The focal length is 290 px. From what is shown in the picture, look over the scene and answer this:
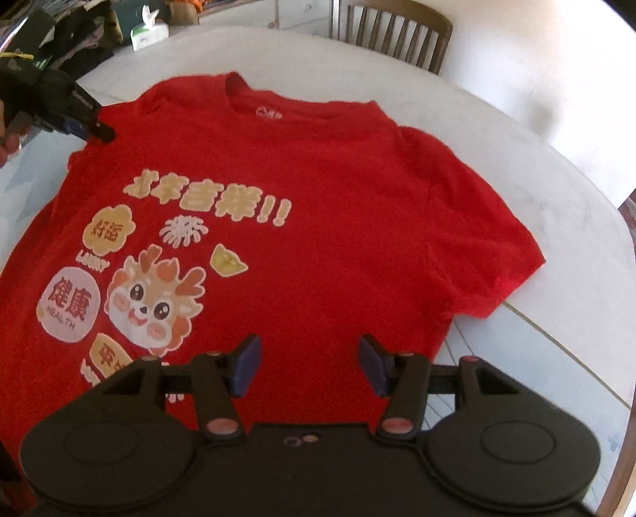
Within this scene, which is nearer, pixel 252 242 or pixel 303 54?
pixel 252 242

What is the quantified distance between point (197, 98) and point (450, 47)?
0.865 m

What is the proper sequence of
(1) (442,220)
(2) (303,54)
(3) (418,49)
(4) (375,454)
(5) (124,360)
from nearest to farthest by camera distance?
(4) (375,454) → (5) (124,360) → (1) (442,220) → (2) (303,54) → (3) (418,49)

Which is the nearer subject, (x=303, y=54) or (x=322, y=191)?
(x=322, y=191)

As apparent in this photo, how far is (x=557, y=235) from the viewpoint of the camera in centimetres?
21.2

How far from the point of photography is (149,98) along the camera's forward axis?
273 mm

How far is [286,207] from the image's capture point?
0.695 feet

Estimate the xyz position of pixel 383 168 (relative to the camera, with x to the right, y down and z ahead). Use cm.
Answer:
(5.9, -8.3, 22.4)

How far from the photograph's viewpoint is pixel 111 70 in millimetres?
399

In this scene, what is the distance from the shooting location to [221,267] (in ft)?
0.630

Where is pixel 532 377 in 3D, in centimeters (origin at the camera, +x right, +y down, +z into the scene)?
(15.9, 7.6, 15.7)

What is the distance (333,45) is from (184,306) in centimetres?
45.1

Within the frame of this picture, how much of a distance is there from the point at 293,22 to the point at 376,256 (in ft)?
3.155

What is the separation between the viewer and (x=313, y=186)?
220 millimetres

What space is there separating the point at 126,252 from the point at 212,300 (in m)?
0.089

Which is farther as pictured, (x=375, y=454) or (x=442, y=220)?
(x=442, y=220)

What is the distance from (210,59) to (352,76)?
0.753ft

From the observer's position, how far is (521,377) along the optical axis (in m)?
0.158

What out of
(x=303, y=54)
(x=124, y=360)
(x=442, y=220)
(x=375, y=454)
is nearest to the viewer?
(x=375, y=454)

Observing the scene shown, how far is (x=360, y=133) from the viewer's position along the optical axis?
0.243m

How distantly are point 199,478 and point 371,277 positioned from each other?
161 mm

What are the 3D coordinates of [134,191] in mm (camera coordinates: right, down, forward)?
(-157, -72, 224)

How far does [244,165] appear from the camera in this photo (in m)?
0.233
